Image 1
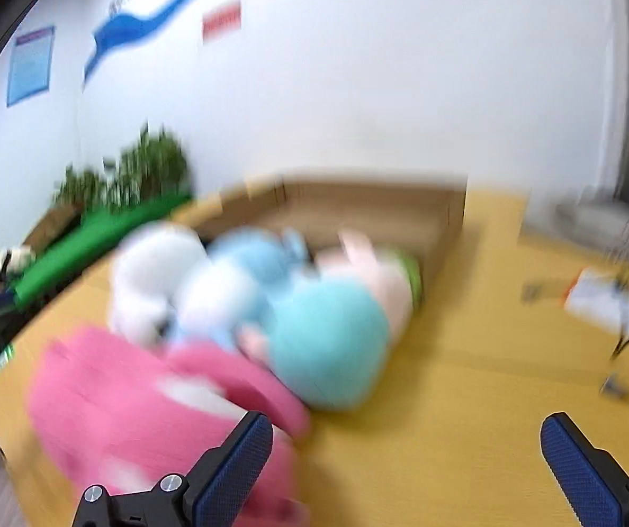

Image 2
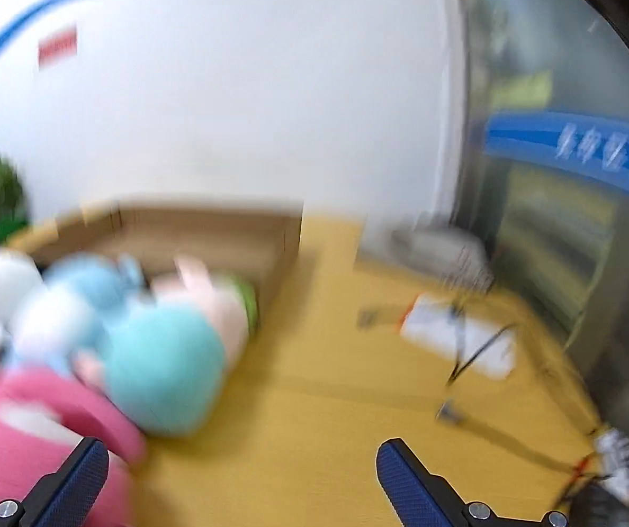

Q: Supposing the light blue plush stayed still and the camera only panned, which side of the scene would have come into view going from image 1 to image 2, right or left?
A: Right.
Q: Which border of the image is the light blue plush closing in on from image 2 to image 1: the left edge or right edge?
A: Right edge.
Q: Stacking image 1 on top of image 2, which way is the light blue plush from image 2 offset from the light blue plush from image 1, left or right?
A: Left.
